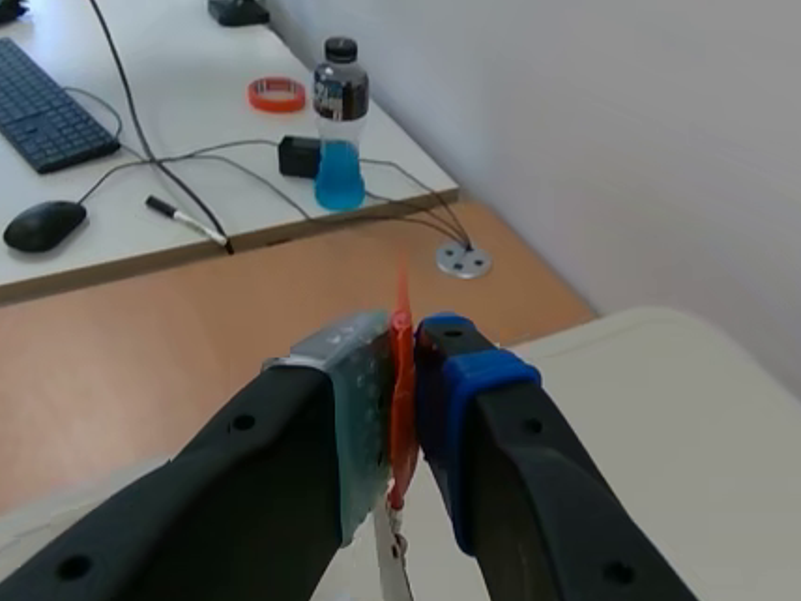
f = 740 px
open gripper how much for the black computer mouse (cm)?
5.7 cm wide.
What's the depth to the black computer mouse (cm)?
It's 86.7 cm away.
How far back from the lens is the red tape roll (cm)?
The red tape roll sits about 121.0 cm away.
